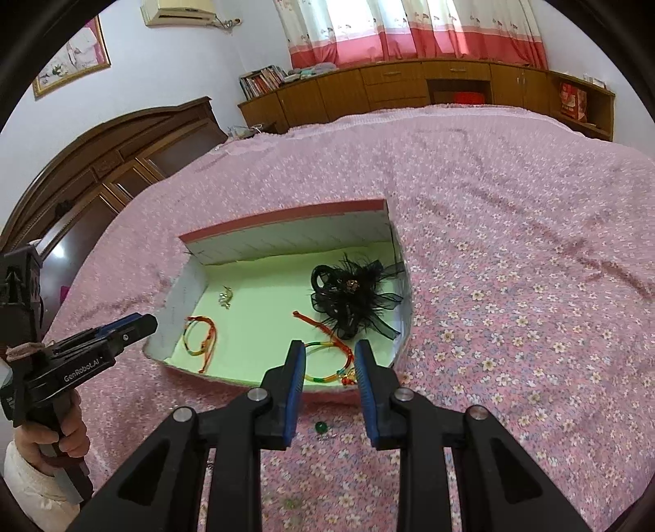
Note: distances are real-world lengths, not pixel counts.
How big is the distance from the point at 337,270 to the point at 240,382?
5.04 inches

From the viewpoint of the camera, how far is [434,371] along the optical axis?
0.177m

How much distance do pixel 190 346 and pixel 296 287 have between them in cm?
15.3

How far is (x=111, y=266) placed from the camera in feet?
1.633

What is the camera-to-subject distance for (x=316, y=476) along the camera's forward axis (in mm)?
145

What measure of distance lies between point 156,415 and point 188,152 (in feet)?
5.000

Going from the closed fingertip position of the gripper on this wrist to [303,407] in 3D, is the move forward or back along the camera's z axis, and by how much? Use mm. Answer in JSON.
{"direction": "forward", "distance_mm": 60}

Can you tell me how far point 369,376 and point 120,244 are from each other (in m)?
0.797

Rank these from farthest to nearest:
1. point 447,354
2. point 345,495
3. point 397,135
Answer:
point 397,135 → point 447,354 → point 345,495

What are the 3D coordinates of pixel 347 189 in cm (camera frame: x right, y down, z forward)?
(3.2, -15.6, 39.0)

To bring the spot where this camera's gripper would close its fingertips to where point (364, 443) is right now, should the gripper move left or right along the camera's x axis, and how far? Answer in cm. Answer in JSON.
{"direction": "right", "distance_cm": 2.6}

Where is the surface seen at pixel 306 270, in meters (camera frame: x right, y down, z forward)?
(-0.025, -0.016, 0.285)

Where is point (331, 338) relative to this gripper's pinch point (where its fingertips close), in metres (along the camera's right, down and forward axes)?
(0.002, 0.013, 0.099)

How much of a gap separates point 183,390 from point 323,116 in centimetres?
220.5

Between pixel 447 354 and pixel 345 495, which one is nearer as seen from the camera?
pixel 345 495

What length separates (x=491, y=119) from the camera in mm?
592

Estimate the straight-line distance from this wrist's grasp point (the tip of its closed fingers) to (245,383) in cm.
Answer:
8.5

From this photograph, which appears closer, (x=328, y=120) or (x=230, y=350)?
(x=230, y=350)

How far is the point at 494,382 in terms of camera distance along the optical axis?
5.89 inches

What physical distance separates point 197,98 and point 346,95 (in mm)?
1172

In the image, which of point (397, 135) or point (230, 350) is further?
point (397, 135)

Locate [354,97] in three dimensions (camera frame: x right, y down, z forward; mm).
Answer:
(212, -1530, 1634)

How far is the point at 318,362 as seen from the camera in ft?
0.707

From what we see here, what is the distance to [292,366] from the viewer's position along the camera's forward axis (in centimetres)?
9.5

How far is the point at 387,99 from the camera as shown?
1.594 metres

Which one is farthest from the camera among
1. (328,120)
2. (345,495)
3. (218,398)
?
(328,120)

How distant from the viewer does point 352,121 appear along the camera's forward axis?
35.77 inches
